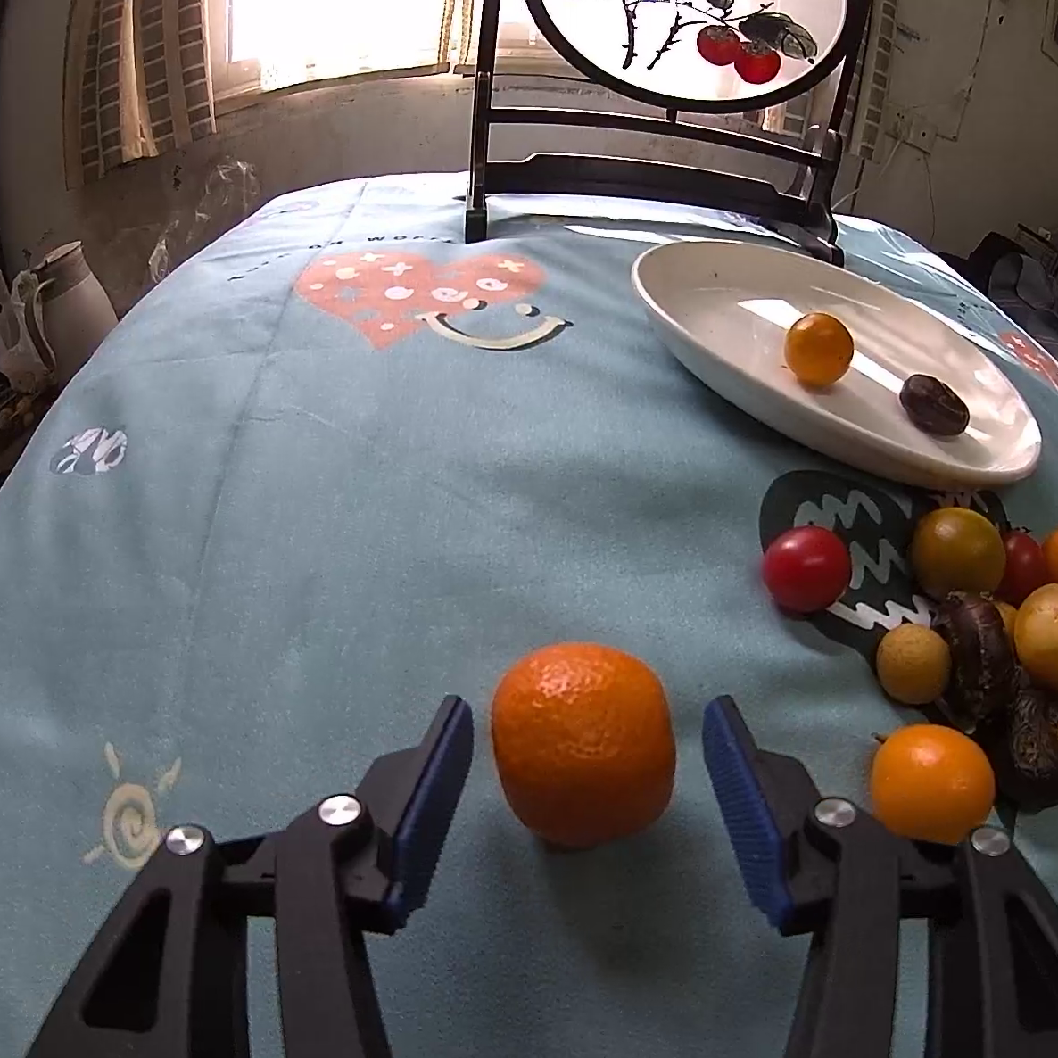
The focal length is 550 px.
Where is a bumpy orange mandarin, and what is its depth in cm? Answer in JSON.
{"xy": [583, 742], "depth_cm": 9.9}
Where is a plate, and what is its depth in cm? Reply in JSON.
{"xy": [694, 295], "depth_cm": 30.8}
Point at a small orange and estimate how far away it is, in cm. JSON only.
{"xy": [931, 783], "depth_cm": 11.0}
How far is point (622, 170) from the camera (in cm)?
40.6
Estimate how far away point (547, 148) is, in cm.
83.5
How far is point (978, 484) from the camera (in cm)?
18.8
